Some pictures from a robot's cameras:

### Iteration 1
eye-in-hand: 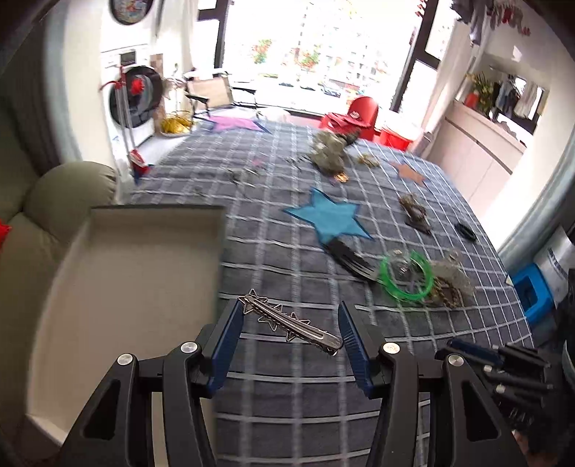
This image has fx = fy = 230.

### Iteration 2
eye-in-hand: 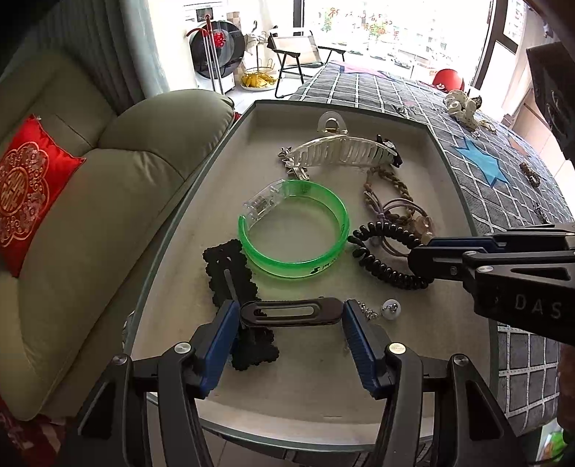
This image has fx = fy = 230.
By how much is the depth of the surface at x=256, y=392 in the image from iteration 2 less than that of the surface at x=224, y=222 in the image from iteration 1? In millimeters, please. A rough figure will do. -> 142 millimetres.
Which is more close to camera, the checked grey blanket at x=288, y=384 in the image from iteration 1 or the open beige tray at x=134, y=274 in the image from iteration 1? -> The checked grey blanket.
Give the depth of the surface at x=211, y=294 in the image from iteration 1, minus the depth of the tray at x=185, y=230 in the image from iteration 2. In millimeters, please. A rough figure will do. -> 67 millimetres.
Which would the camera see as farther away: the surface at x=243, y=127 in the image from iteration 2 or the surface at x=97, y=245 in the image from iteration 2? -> The surface at x=97, y=245 in the image from iteration 2.
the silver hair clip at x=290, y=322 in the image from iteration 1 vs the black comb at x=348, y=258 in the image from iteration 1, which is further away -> The black comb.
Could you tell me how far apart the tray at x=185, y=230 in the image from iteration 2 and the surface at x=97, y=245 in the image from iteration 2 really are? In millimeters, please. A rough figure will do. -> 302 millimetres.
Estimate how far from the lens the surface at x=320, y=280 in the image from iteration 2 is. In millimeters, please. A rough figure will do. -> 139 millimetres.
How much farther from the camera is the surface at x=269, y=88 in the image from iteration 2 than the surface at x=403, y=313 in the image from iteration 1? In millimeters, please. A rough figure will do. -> 1424 millimetres.
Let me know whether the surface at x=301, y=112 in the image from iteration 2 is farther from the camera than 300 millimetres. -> No.
